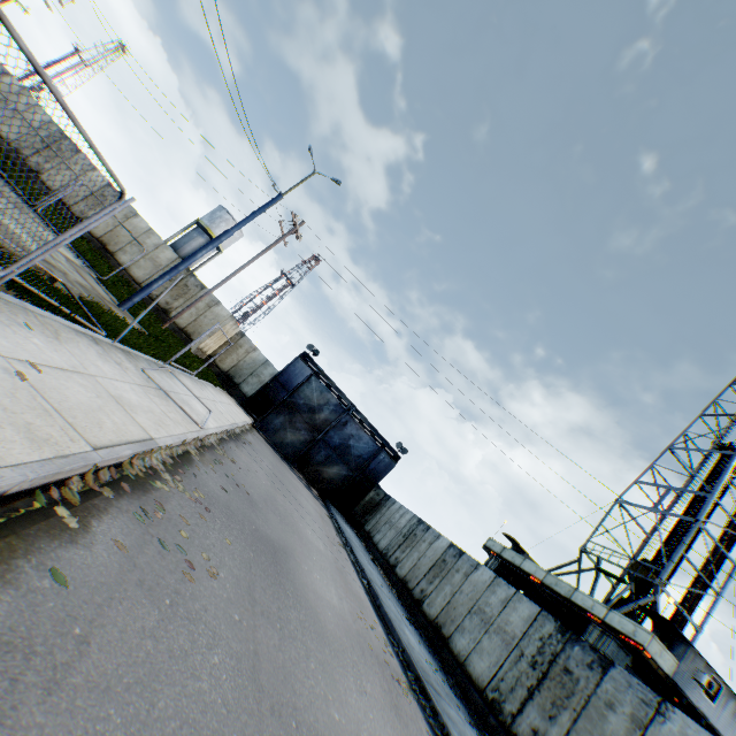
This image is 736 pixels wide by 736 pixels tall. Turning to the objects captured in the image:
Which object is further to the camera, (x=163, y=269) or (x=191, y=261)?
(x=163, y=269)

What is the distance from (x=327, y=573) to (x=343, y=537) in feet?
30.6

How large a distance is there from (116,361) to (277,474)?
10.3 m

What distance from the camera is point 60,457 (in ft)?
10.8

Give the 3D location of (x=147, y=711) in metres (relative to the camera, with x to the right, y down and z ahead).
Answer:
(-1.41, 2.20, 2.36)

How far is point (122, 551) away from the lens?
3.37 m

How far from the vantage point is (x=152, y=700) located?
2.45m

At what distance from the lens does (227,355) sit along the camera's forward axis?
2633cm

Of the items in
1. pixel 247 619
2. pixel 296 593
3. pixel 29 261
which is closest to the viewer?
pixel 247 619

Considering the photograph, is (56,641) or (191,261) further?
(191,261)

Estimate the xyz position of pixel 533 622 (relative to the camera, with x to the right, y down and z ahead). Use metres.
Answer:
(4.95, 7.64, 11.04)

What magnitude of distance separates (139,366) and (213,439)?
9.46 ft

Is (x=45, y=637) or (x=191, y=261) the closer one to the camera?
(x=45, y=637)

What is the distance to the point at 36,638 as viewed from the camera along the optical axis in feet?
6.98

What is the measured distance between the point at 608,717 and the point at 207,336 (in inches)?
924

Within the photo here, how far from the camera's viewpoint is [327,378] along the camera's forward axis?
2814 centimetres

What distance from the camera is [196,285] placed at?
76.4 ft

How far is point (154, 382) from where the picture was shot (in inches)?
346

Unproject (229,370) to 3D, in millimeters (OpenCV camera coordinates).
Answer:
(-9879, 205, 26234)

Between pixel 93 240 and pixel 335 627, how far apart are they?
83.5ft

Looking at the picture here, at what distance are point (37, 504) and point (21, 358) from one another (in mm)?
2092

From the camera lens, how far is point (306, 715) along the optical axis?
380cm

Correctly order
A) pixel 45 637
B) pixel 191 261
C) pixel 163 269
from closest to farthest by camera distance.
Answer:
1. pixel 45 637
2. pixel 191 261
3. pixel 163 269
